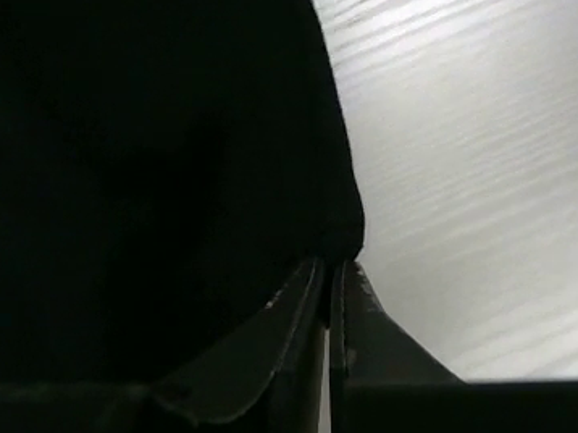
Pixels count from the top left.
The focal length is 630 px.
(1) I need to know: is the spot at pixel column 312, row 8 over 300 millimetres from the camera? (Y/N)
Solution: N
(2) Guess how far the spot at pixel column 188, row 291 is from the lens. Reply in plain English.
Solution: Roughly 168 millimetres.
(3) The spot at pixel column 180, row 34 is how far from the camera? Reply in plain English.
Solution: I'd estimate 160 millimetres.
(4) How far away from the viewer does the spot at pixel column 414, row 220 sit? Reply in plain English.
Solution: 159 millimetres, roughly.
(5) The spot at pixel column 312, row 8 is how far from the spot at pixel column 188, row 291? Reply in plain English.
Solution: Approximately 79 millimetres.
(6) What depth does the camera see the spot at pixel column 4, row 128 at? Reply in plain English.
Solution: About 167 millimetres.
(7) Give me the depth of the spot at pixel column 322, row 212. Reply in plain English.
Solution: About 161 millimetres from the camera.
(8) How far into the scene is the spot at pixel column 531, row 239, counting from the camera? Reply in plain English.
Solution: About 155 millimetres from the camera.
